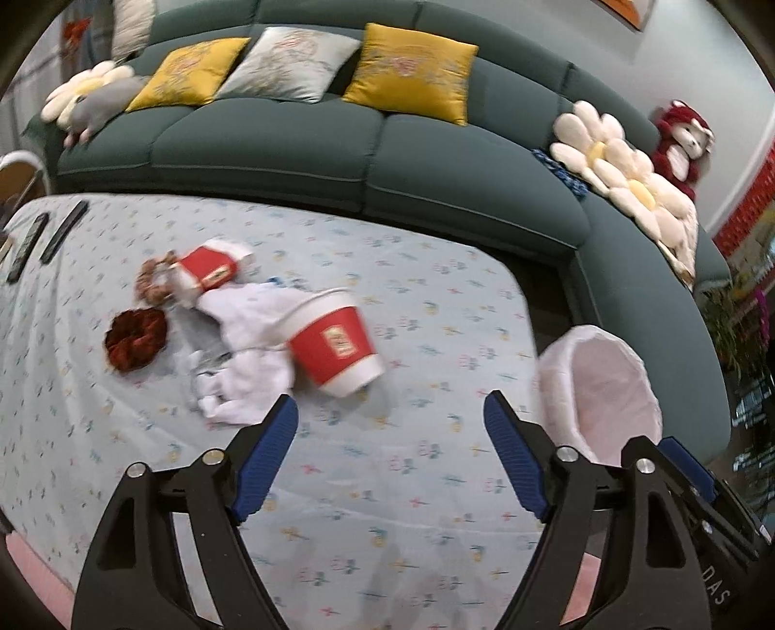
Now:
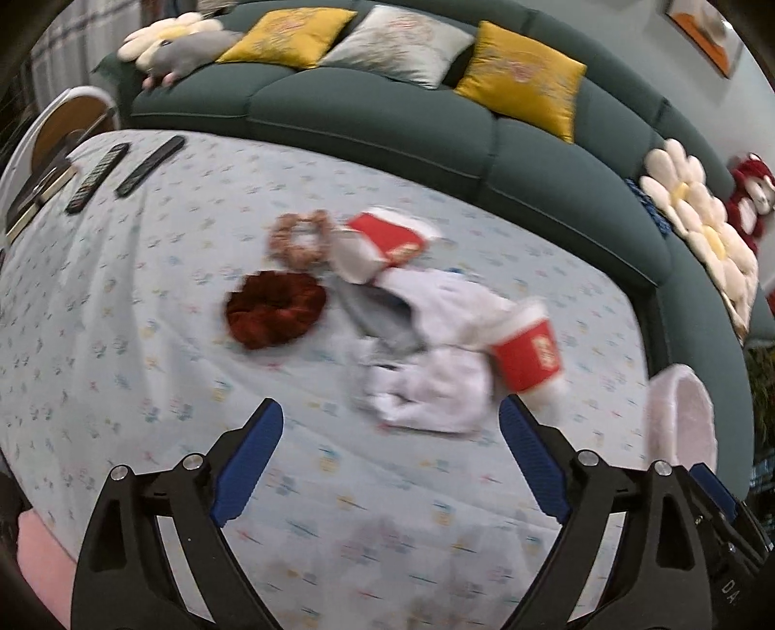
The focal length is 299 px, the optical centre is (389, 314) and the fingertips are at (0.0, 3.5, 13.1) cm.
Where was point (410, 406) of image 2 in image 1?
[224, 404]
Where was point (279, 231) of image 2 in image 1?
[142, 275]
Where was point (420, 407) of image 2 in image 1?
[232, 404]
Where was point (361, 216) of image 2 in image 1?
[196, 250]
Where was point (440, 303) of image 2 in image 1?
[243, 313]
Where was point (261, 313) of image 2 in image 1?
[123, 343]
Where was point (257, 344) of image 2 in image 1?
[123, 368]
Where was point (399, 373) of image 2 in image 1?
[216, 378]
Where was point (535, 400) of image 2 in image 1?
[344, 389]
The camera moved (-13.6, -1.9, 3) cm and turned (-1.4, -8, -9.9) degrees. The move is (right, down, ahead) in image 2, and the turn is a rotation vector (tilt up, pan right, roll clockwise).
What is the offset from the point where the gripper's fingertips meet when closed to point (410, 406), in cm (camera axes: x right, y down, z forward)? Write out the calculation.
In image 1: (224, 404)
Lens distortion: too large to triangulate
Depth by eye ≈ 21.9 cm
Right of the camera ≈ 1.6 cm
Down from the camera ≈ 6.9 cm
From the fingertips = (right, down, depth) - fingertips = (1.6, 6.9, 21.9) - (0.0, 3.5, 13.1) = (1.6, 3.4, 8.8) cm
Would closing now pinch that exact spot? no
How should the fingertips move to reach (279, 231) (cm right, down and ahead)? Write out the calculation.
In image 1: (142, 275)
Lens distortion: too large to triangulate
Depth by eye ≈ 27.1 cm
Right of the camera ≈ -10.7 cm
Down from the camera ≈ -8.2 cm
From the fingertips = (right, down, depth) - fingertips = (-10.7, -8.2, 27.1) - (0.0, 3.5, 13.1) = (-10.7, -11.7, 14.0) cm
Would closing now pinch that exact spot? no
